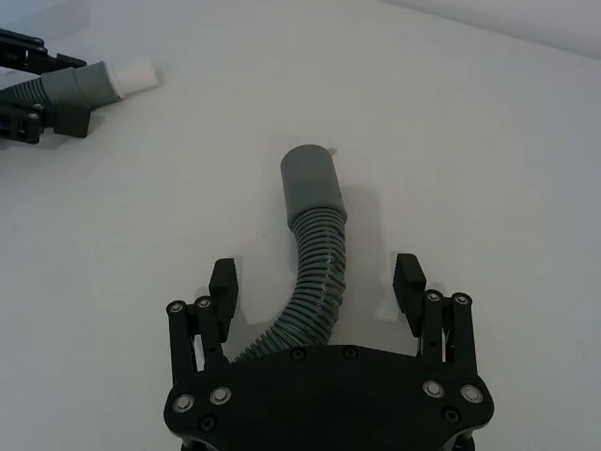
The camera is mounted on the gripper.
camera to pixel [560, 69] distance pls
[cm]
About 24.1 cm from the camera.
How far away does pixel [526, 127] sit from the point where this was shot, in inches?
Around 8.5 in.
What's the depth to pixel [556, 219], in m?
The camera is 0.187 m from pixel [556, 219].
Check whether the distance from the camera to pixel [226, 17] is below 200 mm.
No.
